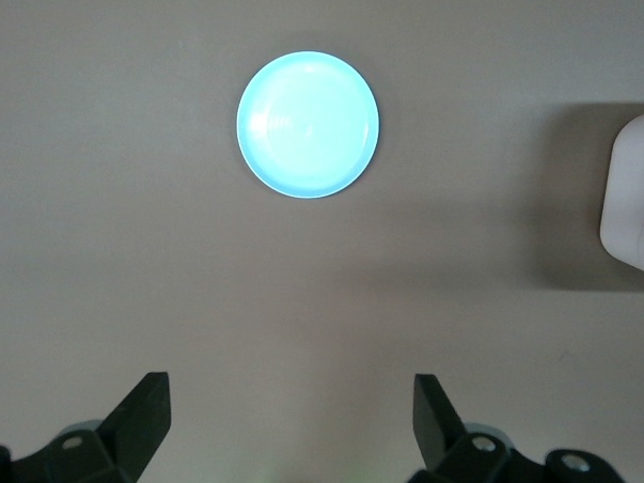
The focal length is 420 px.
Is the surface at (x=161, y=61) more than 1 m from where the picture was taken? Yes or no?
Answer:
No
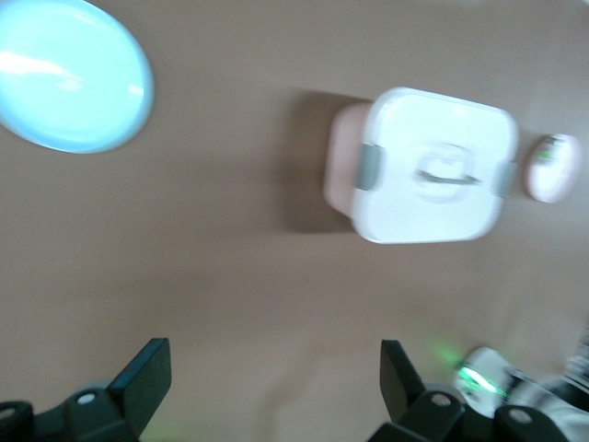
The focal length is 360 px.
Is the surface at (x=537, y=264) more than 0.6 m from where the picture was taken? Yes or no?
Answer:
Yes
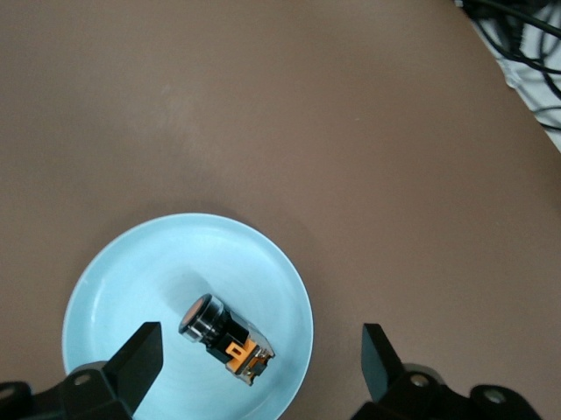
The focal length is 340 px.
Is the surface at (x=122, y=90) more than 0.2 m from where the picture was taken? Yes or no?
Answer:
Yes
